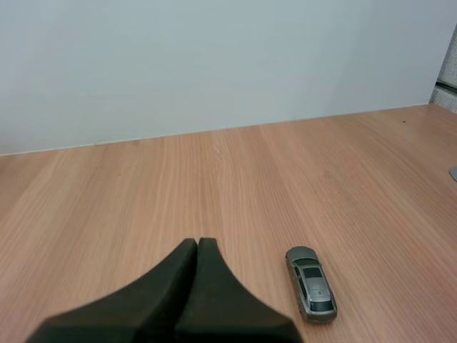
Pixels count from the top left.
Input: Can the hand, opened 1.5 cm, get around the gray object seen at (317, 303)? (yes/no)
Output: no
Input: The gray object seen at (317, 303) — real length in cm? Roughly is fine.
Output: Somewhere around 7 cm.
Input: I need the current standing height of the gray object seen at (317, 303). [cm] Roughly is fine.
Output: It stands 2 cm high.
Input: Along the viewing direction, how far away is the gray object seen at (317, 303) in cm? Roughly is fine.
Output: Close to 20 cm.
